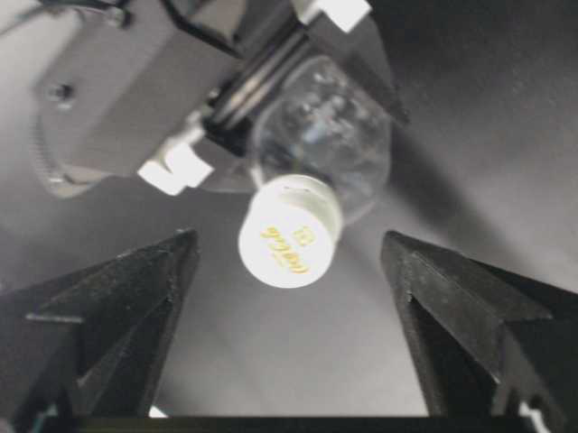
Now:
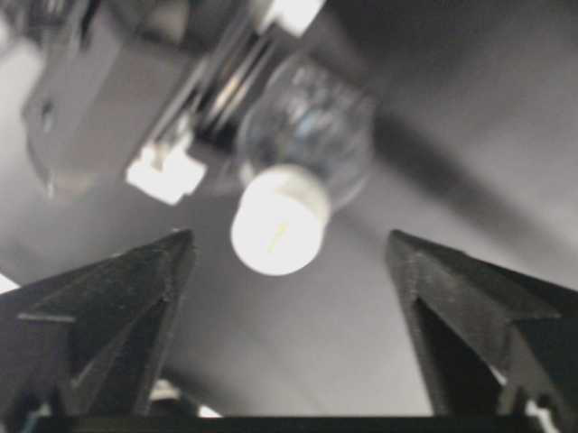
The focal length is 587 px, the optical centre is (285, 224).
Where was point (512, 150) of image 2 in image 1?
[518, 187]
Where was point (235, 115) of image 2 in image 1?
[250, 114]
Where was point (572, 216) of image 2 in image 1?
[567, 261]
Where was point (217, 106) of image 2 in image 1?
[232, 102]
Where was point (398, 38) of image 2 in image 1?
[421, 56]
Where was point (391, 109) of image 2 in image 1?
[403, 128]
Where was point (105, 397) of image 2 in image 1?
on the gripper
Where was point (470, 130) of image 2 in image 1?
[480, 161]
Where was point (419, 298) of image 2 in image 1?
on the gripper
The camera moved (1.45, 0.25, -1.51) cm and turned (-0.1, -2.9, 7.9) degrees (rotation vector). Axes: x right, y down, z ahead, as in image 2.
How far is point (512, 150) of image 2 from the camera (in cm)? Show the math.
Same point in image 1: (518, 187)
Lens distortion: small
Corrected for the turn = (518, 187) rotated by (0.1, 2.9, -7.9) degrees = (545, 151)
Parallax in x = 545 - 512 = 33 px
Pixels from centre = 545 - 285 = 260 px
Depth = (focal length * move right - pixels from centre * move ahead) / parallax = (587 * 1.45 - 260 * (-1.51)) / 33 = (851.15 - (-392.6)) / 33 = 1243.75 / 33 = 37.7 cm
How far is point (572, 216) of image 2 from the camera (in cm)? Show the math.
Same point in image 1: (567, 261)
Lens distortion: small
Corrected for the turn = (567, 261) rotated by (0.1, 2.9, -7.9) degrees = (607, 219)
Parallax in x = 607 - 572 = 35 px
Pixels from centre = 607 - 285 = 322 px
Depth = (focal length * move right - pixels from centre * move ahead) / parallax = (587 * 1.45 - 322 * (-1.51)) / 35 = (851.15 - (-486.22)) / 35 = 1337.37 / 35 = 38.2 cm
